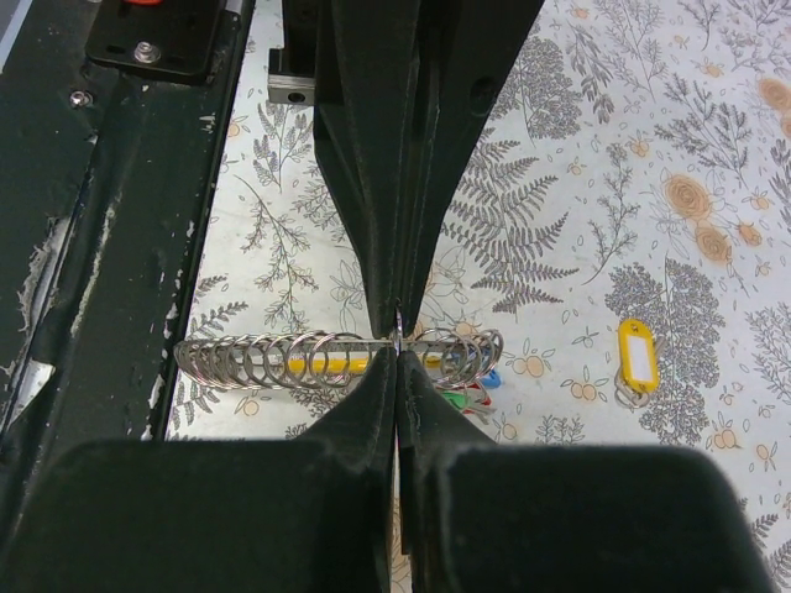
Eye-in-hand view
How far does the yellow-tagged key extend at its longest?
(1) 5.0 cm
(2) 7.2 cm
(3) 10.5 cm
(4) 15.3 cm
(1) 5.0 cm
